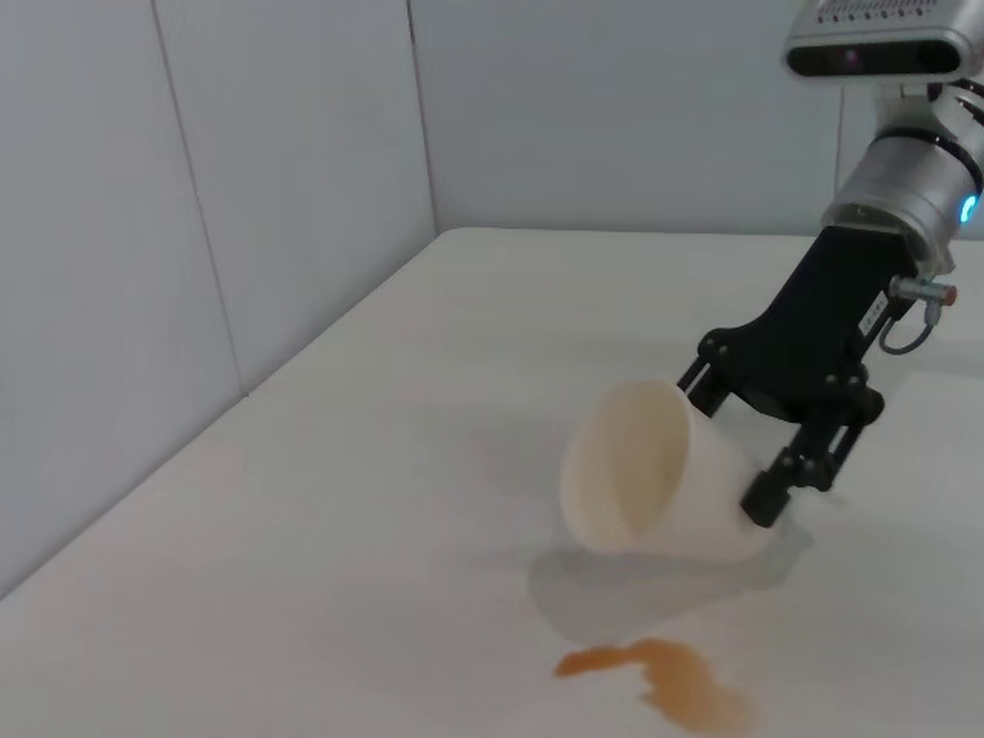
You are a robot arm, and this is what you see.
Would you say the cup near (654, 480) is wider than 5cm? Return JSON.
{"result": true}

Judging from the image, how far is the cup near (654, 480) from the stain near (684, 692), in centimeters? A rough figure will do. Return JSON.
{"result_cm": 9}

